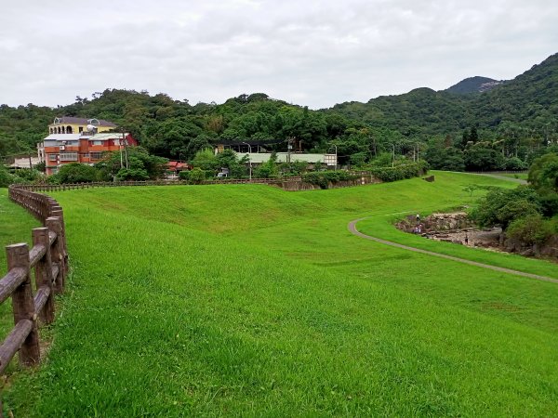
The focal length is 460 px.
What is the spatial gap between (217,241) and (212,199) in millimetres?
28790

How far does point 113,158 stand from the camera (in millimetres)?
63531

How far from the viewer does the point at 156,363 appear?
561 centimetres

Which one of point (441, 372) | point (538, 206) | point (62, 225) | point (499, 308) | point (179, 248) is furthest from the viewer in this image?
point (538, 206)

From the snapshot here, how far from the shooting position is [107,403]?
455cm

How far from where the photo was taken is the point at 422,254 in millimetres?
29172

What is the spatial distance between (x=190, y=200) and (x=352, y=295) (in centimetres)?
3420

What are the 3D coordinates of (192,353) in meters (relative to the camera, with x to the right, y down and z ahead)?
(-1.16, 1.93, 6.11)

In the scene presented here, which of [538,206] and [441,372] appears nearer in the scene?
[441,372]

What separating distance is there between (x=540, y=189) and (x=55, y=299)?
157ft

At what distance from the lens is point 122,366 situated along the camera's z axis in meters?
5.33

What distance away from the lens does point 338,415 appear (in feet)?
17.3

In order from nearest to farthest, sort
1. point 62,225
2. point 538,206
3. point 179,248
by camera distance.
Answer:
1. point 62,225
2. point 179,248
3. point 538,206

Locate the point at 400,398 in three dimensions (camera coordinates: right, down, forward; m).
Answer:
(1.58, 2.46, 5.94)

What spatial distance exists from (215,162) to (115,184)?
2788cm

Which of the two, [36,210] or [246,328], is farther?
[36,210]

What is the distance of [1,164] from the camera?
61.2 metres

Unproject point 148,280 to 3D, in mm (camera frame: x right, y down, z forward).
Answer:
(-2765, 1505, 9680)

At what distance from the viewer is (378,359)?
7.21m

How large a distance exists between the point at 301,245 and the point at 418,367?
24.5 meters

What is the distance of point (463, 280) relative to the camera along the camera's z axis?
22.2 meters

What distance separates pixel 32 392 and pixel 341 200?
57468 mm

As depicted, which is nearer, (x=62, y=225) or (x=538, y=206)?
(x=62, y=225)
